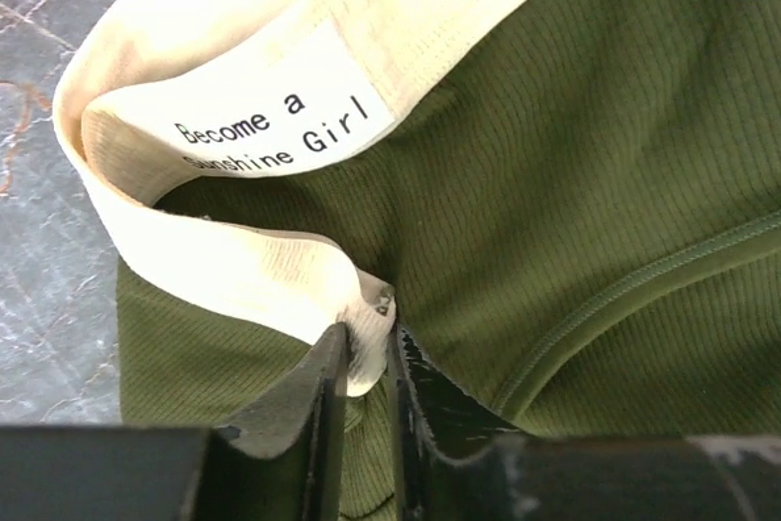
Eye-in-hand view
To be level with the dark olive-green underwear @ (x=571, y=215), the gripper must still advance 1.1 cm.
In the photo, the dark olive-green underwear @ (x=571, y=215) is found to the right of the gripper.
